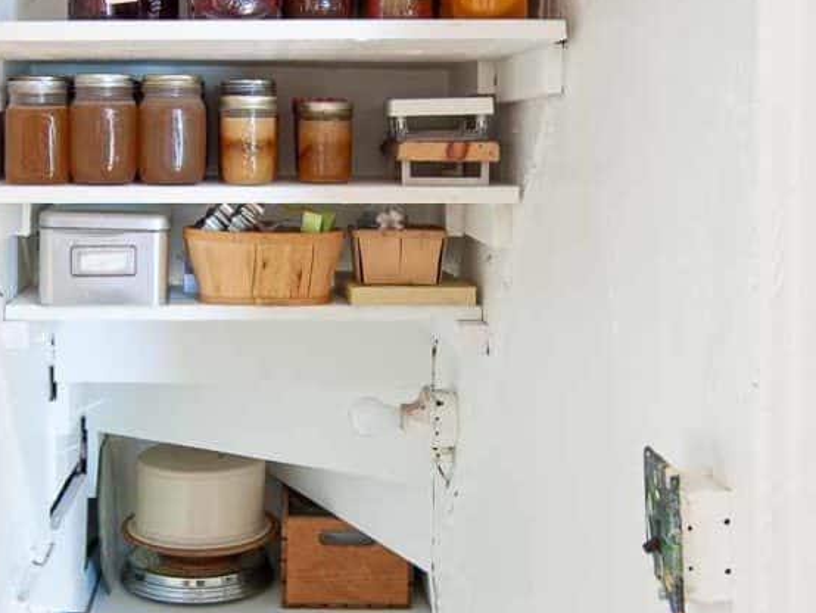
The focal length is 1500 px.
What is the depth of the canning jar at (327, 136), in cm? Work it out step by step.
Endpoints: (323, 99), (323, 184)
Actual size ~ 9.6 cm
Size in the image = 184 - 99 = 85 px
Depth = focal length * actual size / size in the image = 1500 * 9.6 / 85 = 169.4 cm
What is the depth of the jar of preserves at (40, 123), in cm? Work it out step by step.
Endpoints: (36, 75), (36, 185)
Actual size ~ 12.1 cm
Size in the image = 185 - 75 = 110 px
Depth = focal length * actual size / size in the image = 1500 * 12.1 / 110 = 165.0 cm
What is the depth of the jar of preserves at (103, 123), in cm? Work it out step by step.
Endpoints: (103, 73), (103, 185)
Actual size ~ 12.3 cm
Size in the image = 185 - 73 = 112 px
Depth = focal length * actual size / size in the image = 1500 * 12.3 / 112 = 164.7 cm
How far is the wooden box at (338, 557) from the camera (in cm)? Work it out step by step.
Endpoints: (280, 570), (413, 570)
Actual size ~ 22.5 cm
Size in the image = 413 - 280 = 133 px
Depth = focal length * actual size / size in the image = 1500 * 22.5 / 133 = 253.8 cm
